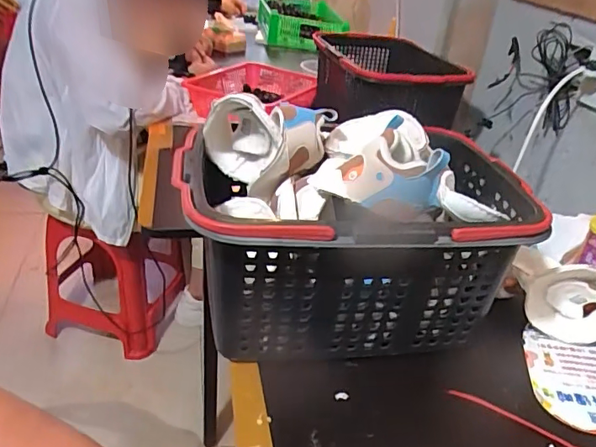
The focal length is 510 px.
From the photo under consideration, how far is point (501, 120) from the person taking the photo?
102.7cm

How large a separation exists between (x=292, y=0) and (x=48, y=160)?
1325 millimetres

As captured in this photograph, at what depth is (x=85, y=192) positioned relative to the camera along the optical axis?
117.8 centimetres

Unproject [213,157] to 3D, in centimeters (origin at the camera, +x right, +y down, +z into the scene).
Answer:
(-9.8, -7.7, 59.2)

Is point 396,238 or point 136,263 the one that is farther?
point 136,263

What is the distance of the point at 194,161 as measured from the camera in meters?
0.513

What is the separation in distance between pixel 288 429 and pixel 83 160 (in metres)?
0.884

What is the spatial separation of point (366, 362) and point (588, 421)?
0.228 metres

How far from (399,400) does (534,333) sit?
0.214m

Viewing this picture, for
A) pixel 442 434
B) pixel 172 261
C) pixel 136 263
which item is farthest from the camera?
pixel 172 261

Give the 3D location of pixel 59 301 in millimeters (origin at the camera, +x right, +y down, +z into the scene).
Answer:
(-675, 220, 1455)

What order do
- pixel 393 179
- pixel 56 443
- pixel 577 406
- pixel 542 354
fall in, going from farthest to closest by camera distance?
pixel 542 354 → pixel 577 406 → pixel 393 179 → pixel 56 443

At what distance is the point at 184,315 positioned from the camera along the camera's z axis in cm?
155.3

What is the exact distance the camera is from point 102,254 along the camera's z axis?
5.723ft

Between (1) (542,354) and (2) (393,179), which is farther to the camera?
(1) (542,354)

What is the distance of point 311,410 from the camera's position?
0.486m

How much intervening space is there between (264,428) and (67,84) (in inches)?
35.12

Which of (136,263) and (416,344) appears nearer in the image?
(416,344)

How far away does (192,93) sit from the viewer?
1.125 metres

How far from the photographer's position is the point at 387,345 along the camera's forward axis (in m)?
0.537

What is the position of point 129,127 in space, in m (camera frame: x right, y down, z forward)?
(-0.339, -0.193, 1.025)

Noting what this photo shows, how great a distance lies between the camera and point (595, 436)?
0.484m

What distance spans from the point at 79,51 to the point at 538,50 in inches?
34.18
